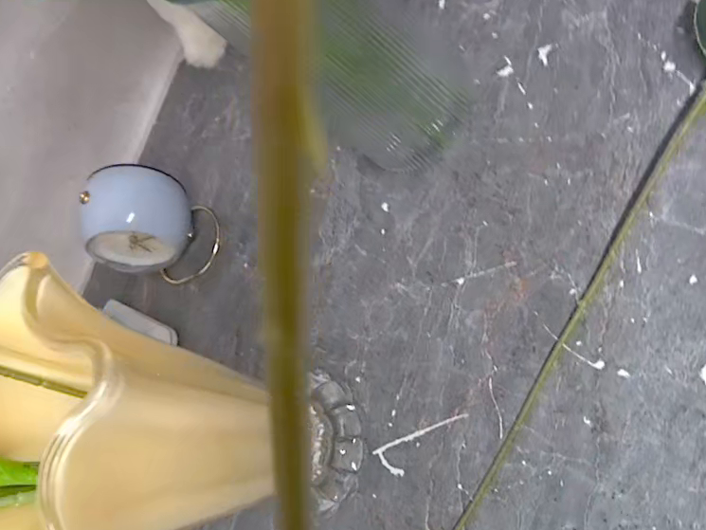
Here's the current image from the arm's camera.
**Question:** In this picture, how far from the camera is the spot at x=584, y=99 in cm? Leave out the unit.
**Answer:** 38.3

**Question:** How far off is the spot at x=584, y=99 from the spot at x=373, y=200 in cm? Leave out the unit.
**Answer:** 14.7

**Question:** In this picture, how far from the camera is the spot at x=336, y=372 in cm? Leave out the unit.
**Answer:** 44.0

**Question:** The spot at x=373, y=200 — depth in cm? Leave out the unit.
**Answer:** 45.2

